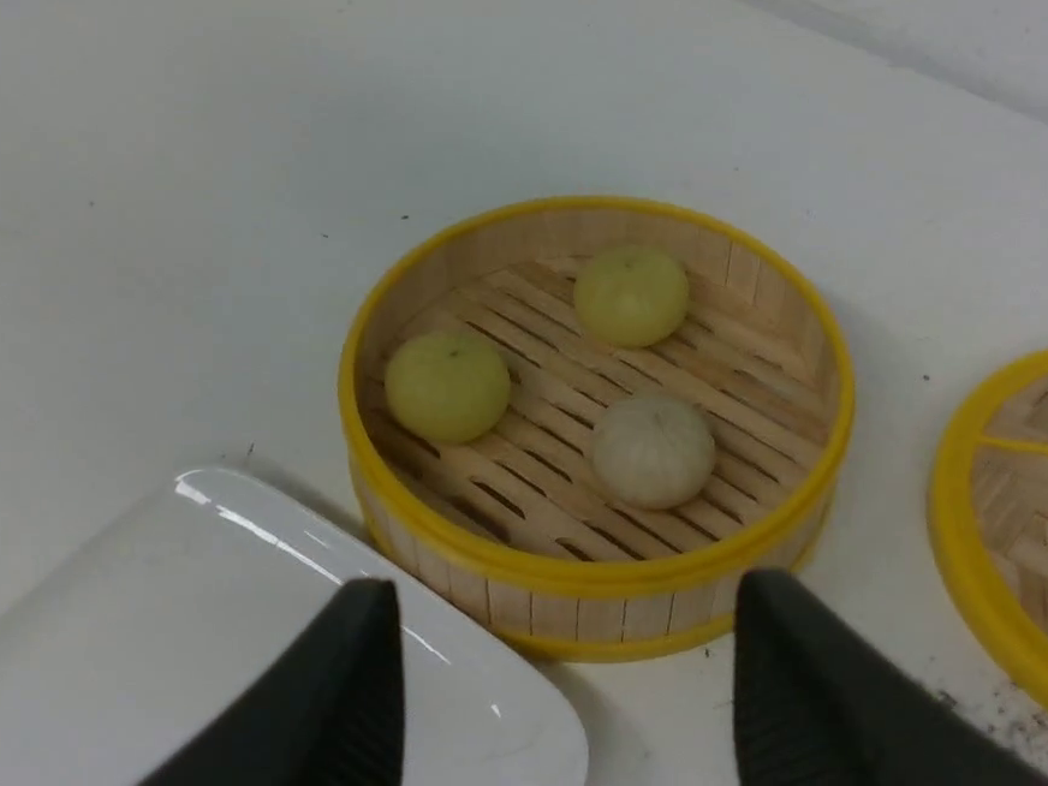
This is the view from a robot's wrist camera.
### What's the basket at (594, 579)'s width in centimetres? Digits only.
20.7

### Depth reading at the basket at (594, 579) in centimetres? Digits only.
40.1

